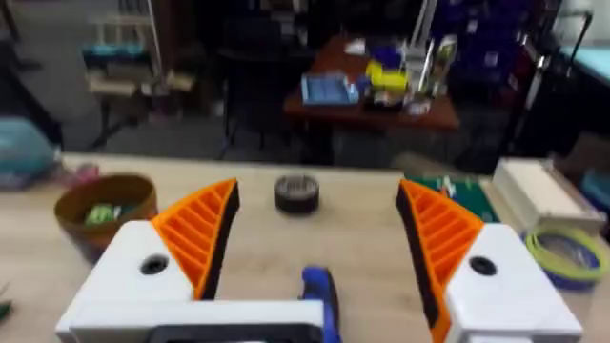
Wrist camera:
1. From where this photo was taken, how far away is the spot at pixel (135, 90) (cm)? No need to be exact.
about 329 cm
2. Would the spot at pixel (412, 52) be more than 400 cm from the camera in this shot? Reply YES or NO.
NO
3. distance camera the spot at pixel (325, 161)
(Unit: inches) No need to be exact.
about 63 in
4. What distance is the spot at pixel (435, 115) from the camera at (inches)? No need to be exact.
about 55 in
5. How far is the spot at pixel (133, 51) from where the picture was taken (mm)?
about 3690 mm
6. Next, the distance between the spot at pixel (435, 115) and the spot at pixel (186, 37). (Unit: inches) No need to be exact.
about 139 in
